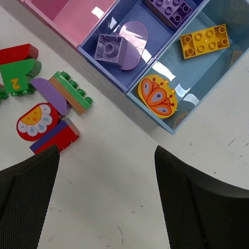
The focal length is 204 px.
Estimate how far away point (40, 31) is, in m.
0.294
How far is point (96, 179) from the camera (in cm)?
32.5
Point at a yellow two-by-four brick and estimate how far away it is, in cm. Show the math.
Position in the image: (204, 41)
Edges: (181, 48), (227, 35)
Size in the image = √((227 - 181)² + (48 - 35)²) = 48 px
Real size ≈ 6.6 cm
Distance = focal length · real size / size in the image = 204 · 6.6 / 48 = 28.0 cm
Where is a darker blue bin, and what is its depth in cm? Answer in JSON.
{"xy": [158, 39], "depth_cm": 29.3}
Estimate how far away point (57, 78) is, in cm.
27.3
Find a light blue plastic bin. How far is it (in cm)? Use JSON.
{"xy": [208, 72], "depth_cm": 29.0}
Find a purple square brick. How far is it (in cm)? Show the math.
Position in the image: (110, 49)
Edges: (97, 46), (125, 52)
Size in the image = √((125 - 97)² + (52 - 46)²) = 29 px
Real size ≈ 3.6 cm
Distance = focal length · real size / size in the image = 204 · 3.6 / 29 = 25.3 cm
